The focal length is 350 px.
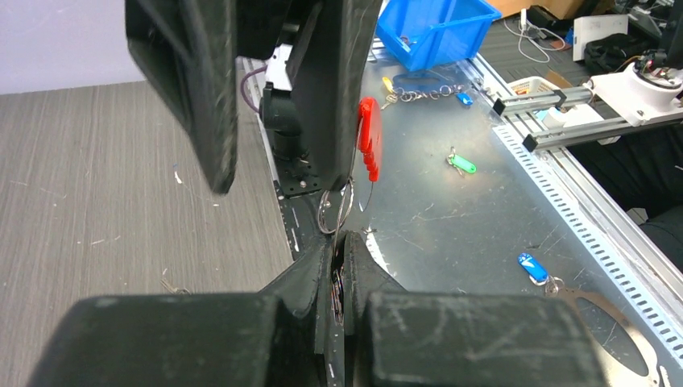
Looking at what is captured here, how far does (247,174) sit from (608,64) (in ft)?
9.260

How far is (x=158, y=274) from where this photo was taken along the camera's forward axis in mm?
480

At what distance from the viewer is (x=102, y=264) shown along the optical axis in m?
0.483

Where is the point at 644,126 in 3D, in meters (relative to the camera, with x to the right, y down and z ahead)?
(0.652, -0.149, 0.739)

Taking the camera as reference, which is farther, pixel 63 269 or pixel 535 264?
pixel 535 264

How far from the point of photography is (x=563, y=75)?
7.822 feet

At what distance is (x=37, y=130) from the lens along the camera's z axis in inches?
24.26

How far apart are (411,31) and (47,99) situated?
0.819 meters

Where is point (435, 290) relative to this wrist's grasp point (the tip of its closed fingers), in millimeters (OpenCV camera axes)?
(138, 119, 352)

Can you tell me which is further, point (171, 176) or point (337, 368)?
point (171, 176)

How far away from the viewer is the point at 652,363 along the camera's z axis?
46.4 cm

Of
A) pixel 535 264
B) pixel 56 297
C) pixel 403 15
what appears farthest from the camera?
pixel 403 15

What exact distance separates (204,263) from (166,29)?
435mm

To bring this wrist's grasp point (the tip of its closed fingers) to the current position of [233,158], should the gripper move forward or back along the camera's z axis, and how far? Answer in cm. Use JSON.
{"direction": "back", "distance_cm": 4.4}

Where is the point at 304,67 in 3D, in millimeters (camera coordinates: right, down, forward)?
(-15, -53, 144)

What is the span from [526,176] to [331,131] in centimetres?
63.3

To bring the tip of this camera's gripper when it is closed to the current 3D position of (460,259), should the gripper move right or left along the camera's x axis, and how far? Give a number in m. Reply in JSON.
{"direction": "right", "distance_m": 0.186}

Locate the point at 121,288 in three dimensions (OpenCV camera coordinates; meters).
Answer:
(-0.296, 0.124, 0.464)

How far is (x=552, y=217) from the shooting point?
0.600m

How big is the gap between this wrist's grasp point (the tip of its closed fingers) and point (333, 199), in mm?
430

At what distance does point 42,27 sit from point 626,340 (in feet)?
3.518

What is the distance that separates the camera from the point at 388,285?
8.7 centimetres

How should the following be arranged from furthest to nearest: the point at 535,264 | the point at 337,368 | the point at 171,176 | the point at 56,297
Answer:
1. the point at 171,176
2. the point at 535,264
3. the point at 56,297
4. the point at 337,368

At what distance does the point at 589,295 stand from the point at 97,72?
3.210ft

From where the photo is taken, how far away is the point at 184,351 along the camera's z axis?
3.1 centimetres

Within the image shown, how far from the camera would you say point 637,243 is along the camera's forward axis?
0.583 m

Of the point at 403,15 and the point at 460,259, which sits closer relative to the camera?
the point at 460,259
